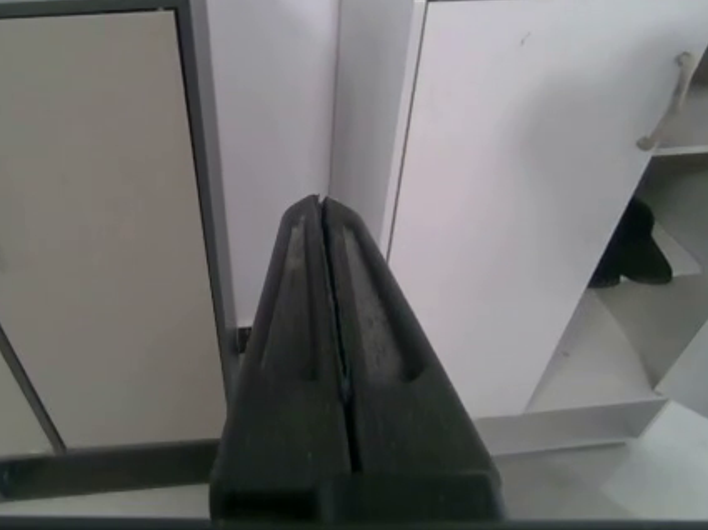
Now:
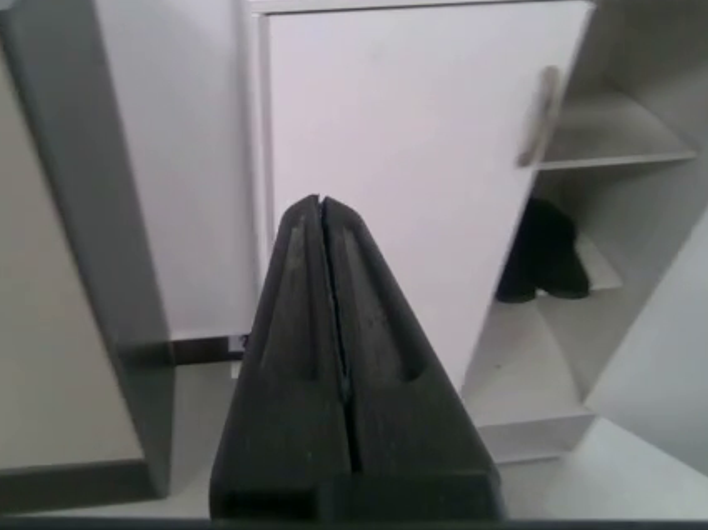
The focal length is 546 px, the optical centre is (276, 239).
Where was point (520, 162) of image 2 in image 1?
[642, 147]
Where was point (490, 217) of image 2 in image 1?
[602, 201]
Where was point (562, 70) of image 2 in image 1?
[695, 56]
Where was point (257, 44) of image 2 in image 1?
[418, 29]
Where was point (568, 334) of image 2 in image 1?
[637, 321]
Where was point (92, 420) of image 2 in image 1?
[189, 399]
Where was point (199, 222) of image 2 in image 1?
[278, 209]
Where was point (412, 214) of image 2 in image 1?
[530, 196]
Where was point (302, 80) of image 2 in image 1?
[451, 65]
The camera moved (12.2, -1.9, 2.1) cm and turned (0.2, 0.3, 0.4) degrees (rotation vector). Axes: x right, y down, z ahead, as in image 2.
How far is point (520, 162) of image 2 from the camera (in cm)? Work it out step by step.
Match in image 1: (642, 147)
Lens distortion: small
With the camera's turn undone = (642, 147) rotated by (-0.2, -0.3, -0.4) degrees = (637, 147)
Parallax in x = 637 − 520 = 117 px
Pixels from centre = 637 − 276 = 361 px
Depth = (focal length × move right − pixels from centre × move ahead) / parallax = (546 × 12.2 − 361 × 2.1) / 117 = (6661.2 − 758.1) / 117 = 5903.1 / 117 = 50.5 cm
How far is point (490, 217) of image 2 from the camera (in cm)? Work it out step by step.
Match in image 1: (602, 201)
Lens distortion: small
With the camera's turn undone = (602, 201) rotated by (-0.2, -0.3, -0.4) degrees = (598, 201)
Parallax in x = 598 − 490 = 108 px
Pixels from centre = 598 − 276 = 322 px
Depth = (focal length × move right − pixels from centre × move ahead) / parallax = (546 × 12.2 − 322 × 2.1) / 108 = (6661.2 − 676.2) / 108 = 5985 / 108 = 55.4 cm
